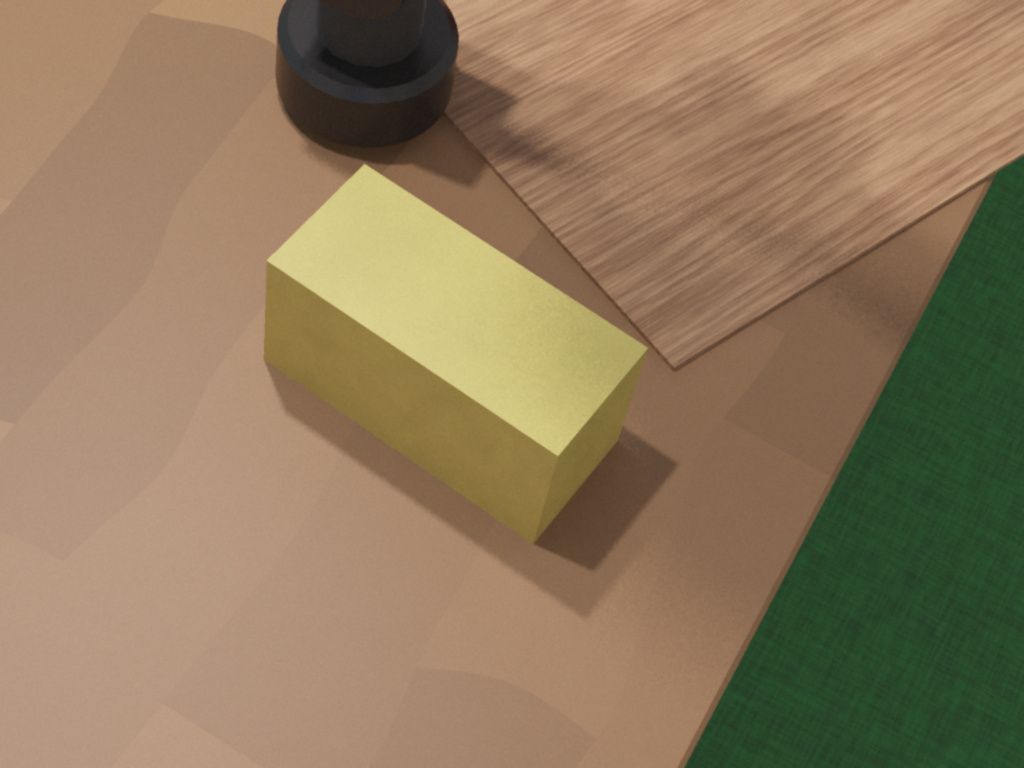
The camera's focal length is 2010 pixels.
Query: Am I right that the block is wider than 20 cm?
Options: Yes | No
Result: No
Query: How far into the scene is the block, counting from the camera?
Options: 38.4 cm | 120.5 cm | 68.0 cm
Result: 68.0 cm
